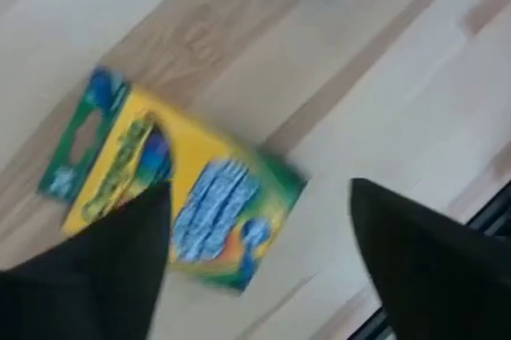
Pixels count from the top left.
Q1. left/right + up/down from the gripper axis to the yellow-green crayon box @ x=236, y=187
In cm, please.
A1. 0.5 to the left and 3.5 down

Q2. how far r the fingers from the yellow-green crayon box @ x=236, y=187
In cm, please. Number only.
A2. 7.9

